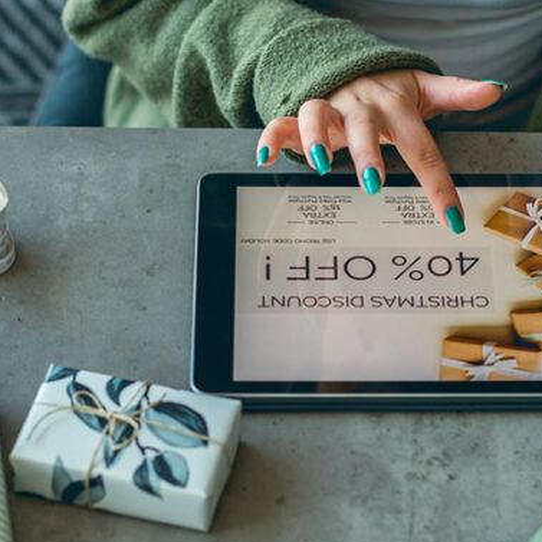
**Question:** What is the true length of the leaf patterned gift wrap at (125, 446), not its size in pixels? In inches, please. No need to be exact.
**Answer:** 4in end to end.

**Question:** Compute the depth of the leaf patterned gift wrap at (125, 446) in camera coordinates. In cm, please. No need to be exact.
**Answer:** The camera is 96cm from the leaf patterned gift wrap at (125, 446).

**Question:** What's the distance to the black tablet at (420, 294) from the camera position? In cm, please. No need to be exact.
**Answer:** The camera is 106cm from the black tablet at (420, 294).

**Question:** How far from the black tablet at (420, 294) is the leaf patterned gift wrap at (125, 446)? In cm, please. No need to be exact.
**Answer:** Just about 19cm.

